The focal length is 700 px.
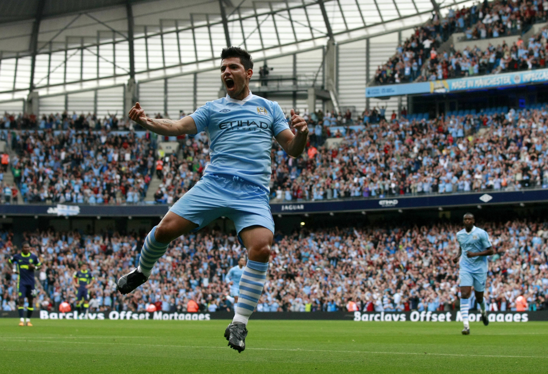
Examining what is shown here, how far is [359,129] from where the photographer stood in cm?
4306

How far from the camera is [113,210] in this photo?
141 feet

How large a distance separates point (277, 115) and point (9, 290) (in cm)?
3412

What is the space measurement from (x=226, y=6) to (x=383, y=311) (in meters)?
26.8

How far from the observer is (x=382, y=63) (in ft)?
164

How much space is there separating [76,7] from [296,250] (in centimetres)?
2265

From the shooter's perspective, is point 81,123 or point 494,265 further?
point 81,123

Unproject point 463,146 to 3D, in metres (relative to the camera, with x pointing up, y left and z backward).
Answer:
(2.12, -9.94, -36.47)

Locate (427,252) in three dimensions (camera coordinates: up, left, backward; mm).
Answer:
(-3163, -7436, -33812)

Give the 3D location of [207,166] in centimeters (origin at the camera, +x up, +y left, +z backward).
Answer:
(21, 69, -722)

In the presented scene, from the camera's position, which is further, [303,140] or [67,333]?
[67,333]

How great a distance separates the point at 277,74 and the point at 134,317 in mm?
24036

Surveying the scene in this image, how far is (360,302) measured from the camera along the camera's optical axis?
3238 centimetres

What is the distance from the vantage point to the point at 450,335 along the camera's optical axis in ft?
47.6

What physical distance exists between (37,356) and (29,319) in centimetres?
1480

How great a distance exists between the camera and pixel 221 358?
842cm

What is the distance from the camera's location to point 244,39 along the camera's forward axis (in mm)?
50125

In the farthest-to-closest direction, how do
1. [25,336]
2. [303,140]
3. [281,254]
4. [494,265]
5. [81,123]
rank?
[81,123] > [281,254] > [494,265] > [25,336] > [303,140]

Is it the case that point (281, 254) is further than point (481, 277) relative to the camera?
Yes

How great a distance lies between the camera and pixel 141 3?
47.5m

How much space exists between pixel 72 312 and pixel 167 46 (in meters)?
23.7

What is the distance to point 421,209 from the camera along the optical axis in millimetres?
37844

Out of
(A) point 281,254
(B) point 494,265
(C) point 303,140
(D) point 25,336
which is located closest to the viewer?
(C) point 303,140
